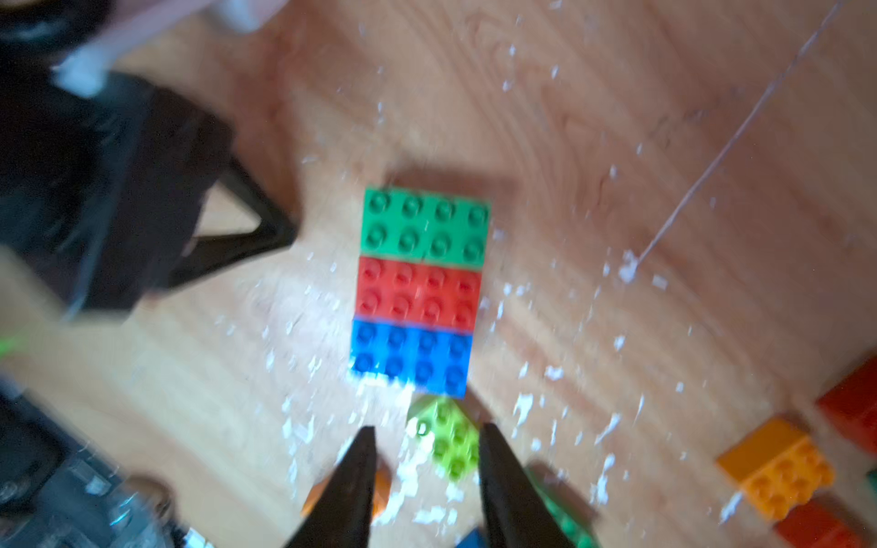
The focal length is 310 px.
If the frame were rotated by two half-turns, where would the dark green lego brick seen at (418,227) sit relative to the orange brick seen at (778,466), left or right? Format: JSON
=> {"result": "left"}
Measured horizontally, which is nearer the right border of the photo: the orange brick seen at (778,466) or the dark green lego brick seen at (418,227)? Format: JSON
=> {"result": "the orange brick"}
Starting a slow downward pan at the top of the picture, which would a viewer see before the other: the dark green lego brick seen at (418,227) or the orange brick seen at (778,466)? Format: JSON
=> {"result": "the dark green lego brick"}
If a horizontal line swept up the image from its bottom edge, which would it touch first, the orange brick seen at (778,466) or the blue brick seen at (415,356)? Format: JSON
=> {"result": "the orange brick"}
